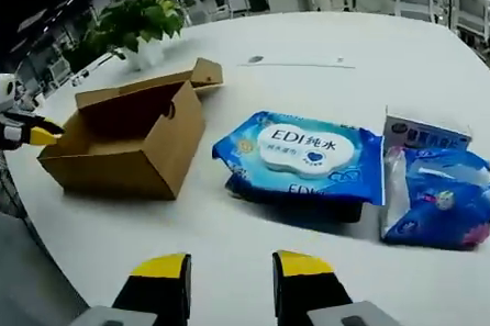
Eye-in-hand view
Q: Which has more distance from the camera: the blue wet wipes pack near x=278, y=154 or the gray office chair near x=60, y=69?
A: the gray office chair
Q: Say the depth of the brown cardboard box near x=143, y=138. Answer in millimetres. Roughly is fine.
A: 414 millimeters
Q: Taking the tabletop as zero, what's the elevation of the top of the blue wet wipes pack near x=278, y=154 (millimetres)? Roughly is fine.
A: 49 millimeters
